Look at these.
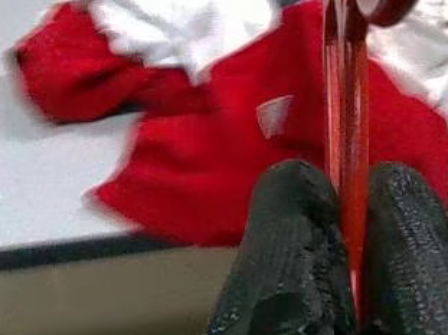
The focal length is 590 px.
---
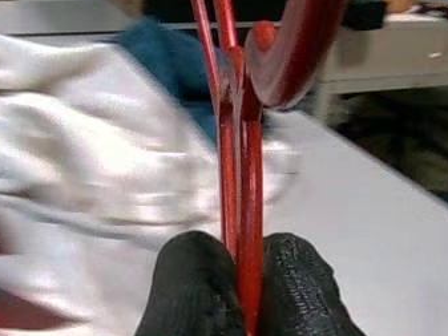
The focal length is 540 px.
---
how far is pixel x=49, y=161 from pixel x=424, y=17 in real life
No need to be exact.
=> Roughly 102 cm
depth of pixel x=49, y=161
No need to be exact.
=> Roughly 23 cm
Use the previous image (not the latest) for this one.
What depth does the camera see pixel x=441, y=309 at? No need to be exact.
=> Roughly 6 cm
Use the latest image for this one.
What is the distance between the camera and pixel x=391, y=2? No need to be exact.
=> Roughly 109 cm
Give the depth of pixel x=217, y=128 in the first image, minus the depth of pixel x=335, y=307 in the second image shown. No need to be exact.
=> 23 cm
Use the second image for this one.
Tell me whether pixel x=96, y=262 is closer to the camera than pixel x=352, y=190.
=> Yes
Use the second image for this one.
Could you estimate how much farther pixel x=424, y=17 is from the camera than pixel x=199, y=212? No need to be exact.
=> Roughly 81 cm
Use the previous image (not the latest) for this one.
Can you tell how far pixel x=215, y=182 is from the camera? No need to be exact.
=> Roughly 29 cm
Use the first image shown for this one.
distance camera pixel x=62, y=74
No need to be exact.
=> Roughly 37 cm
